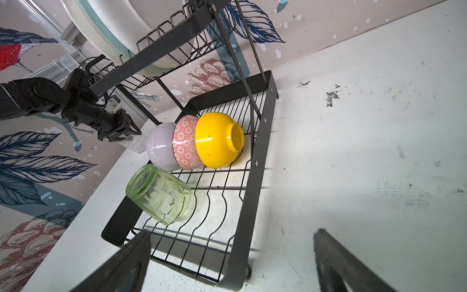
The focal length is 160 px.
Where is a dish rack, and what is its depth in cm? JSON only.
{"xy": [202, 245], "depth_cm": 27.2}
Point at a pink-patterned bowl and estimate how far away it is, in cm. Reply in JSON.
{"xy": [187, 157], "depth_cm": 32.3}
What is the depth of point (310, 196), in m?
0.244
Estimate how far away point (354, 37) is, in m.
0.442
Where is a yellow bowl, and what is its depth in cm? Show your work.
Position in the image: (219, 139)
Edges: (195, 141), (244, 138)
Apparent size = √((244 - 195)² + (141 - 138)²) = 49 px
Actual size ≈ 9.3 cm
Distance from the camera = focal length × actual size / apparent size = 160 × 9.3 / 49 = 30.4 cm
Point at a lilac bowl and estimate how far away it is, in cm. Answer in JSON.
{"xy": [159, 150], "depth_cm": 35.6}
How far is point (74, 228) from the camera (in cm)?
52.8
